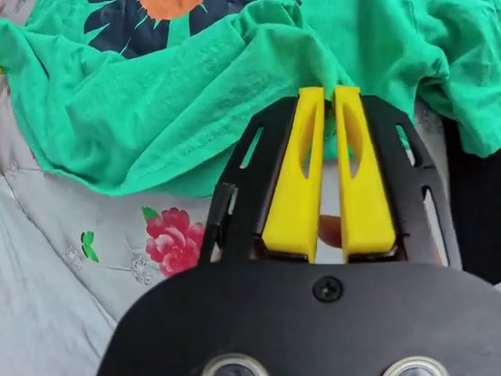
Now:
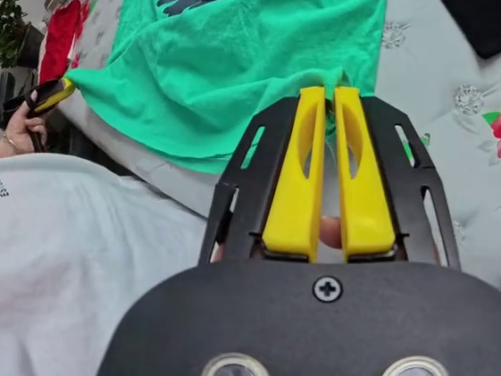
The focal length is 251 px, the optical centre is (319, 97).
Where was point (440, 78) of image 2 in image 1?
hidden
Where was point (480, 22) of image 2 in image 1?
[471, 265]
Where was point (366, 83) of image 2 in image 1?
hidden
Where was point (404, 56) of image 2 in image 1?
hidden
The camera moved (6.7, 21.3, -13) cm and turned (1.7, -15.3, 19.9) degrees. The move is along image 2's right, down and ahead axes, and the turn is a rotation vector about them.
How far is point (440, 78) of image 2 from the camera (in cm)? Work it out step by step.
Same point in image 1: hidden, so can't triangulate
Depth ≈ 29.0 cm
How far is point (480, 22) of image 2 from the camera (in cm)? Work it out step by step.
Same point in image 1: (471, 265)
Lens distortion: too large to triangulate
Depth ≈ 28.1 cm
